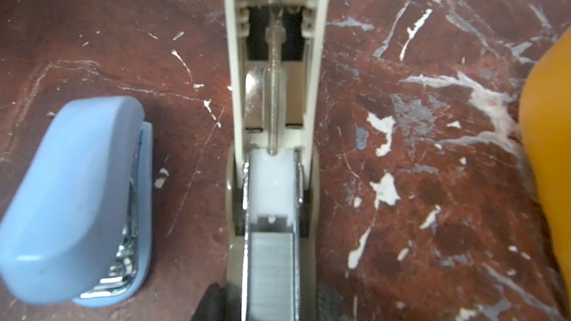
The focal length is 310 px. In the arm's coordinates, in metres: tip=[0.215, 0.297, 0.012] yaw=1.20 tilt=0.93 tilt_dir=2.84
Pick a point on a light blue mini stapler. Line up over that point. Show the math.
Light blue mini stapler: pixel (70, 248)
Going straight down, the gripper lands at: (263, 299)
Gap right in the picture ≈ -0.042 m
Gap up in the picture ≈ 0.012 m
Picture right, in the arm's axes = (cos(yaw), sin(yaw)) = (cos(1.20), sin(1.20)) = (0.362, 0.932)
Picture up, in the arm's axes = (-sin(yaw), cos(yaw)) = (-0.932, 0.362)
Move = gap right * picture right + gap up * picture up = -0.042 * (0.362, 0.932) + 0.012 * (-0.932, 0.362) = (-0.026, -0.035) m
Target = tip + move = (0.215, 0.297) + (-0.026, -0.035) = (0.189, 0.262) m
Distance to move = sqrt((-0.026)^2 + (-0.035)^2) = 0.044 m
Already lined up (within 0.02 m)? 0.044 >= 0.02, so no
